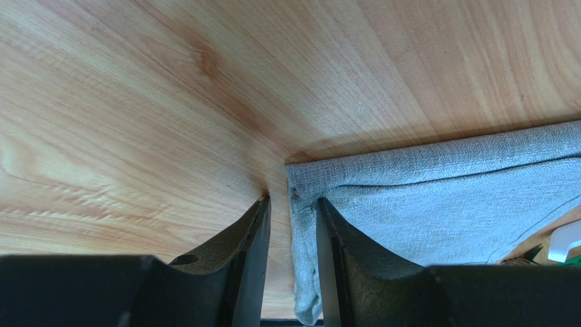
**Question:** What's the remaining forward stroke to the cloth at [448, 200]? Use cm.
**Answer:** About 2.0 cm

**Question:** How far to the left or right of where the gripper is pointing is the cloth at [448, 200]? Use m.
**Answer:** Right 0.096 m

